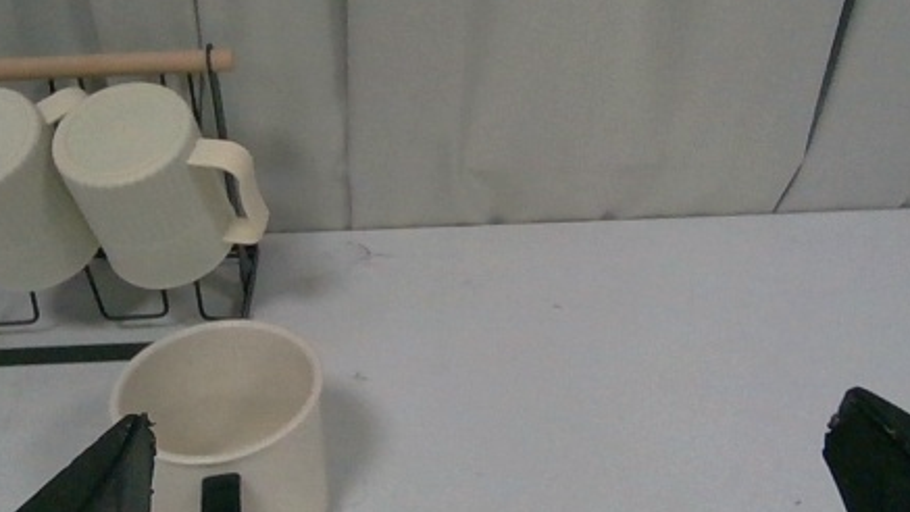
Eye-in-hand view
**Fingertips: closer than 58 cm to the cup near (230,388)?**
yes

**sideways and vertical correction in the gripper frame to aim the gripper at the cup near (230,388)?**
left 9.1 cm, then down 21.3 cm

